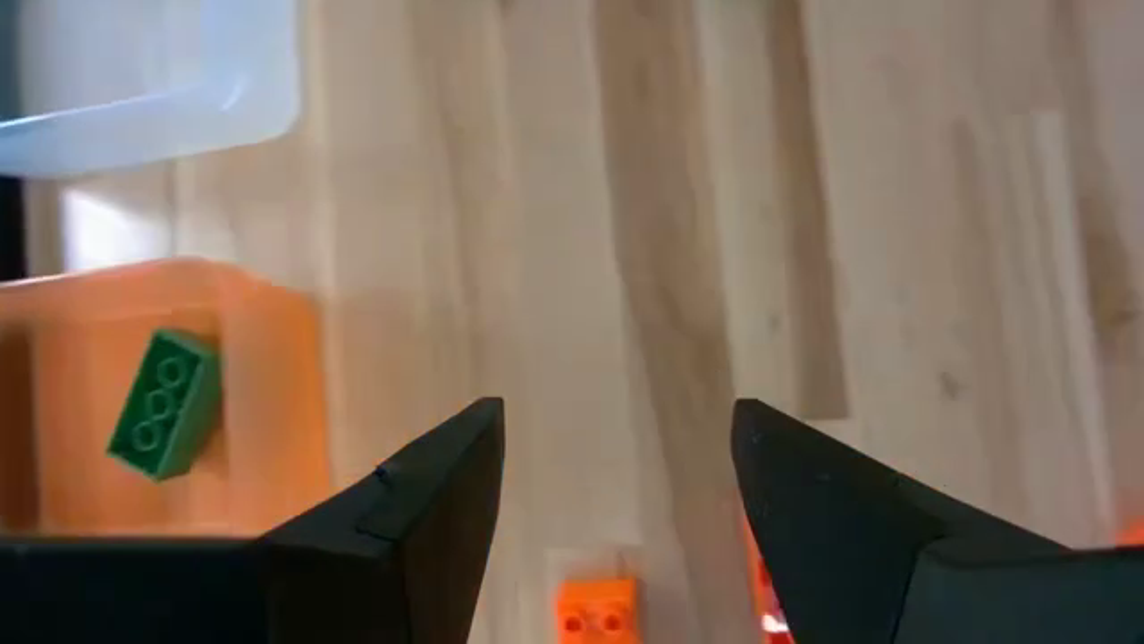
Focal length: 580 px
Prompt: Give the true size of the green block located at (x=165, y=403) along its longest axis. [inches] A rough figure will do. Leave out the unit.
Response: 3

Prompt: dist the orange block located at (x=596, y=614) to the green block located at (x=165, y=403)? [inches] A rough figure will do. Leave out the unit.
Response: 8

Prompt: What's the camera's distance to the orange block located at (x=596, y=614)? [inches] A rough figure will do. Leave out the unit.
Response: 9

